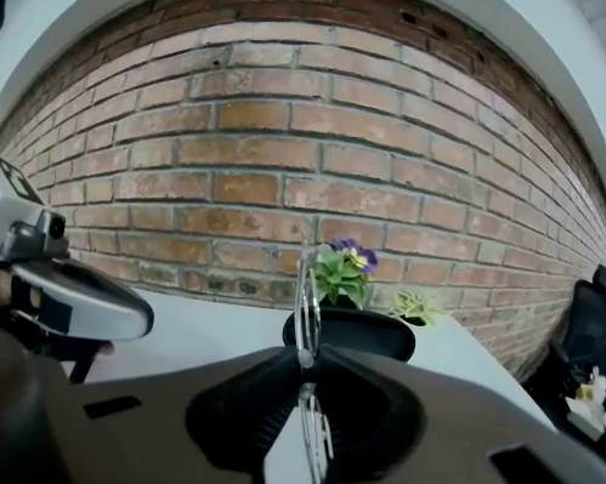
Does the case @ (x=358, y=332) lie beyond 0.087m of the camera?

Yes.

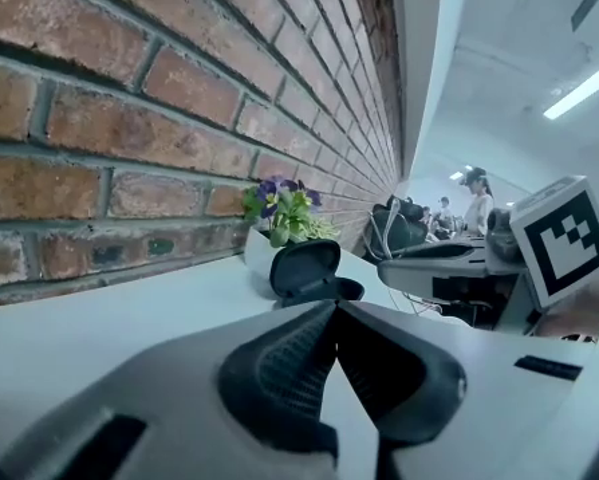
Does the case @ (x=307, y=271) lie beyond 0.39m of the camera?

No.

